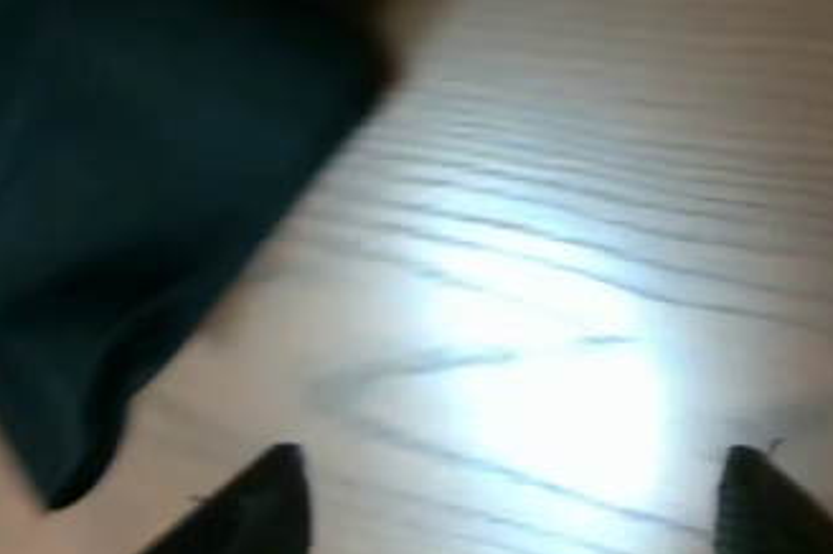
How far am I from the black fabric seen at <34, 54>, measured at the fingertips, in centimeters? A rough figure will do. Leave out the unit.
16
